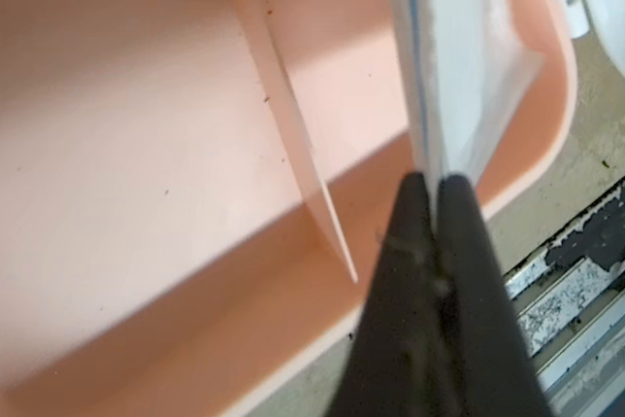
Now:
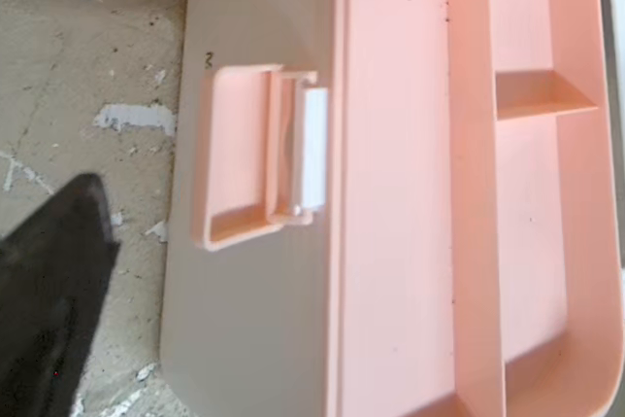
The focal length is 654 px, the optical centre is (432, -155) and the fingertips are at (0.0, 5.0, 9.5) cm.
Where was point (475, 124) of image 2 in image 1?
out of view
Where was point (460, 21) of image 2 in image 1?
out of view
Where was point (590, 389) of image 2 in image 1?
[529, 139]
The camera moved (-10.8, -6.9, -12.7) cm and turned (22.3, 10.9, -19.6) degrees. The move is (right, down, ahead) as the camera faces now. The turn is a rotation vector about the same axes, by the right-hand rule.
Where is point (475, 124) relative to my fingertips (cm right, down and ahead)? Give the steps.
In image 1: out of view, so can't triangulate
Depth by eye ≈ 26.2 cm
Right of the camera ≈ 1.7 cm
Down from the camera ≈ 10.5 cm
Offset = (right, down, depth) - fingertips = (1.7, 10.5, 26.2) - (0.0, 5.0, 9.5) = (1.7, 5.5, 16.7) cm
Is that point where the fingertips would close? no
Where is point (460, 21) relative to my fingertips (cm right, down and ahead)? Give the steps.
In image 1: out of view, so can't triangulate
Depth by eye ≈ 27.7 cm
Right of the camera ≈ 1.2 cm
Down from the camera ≈ 7.0 cm
Offset = (right, down, depth) - fingertips = (1.2, 7.0, 27.7) - (0.0, 5.0, 9.5) = (1.2, 2.0, 18.2) cm
Is that point where the fingertips would close? no
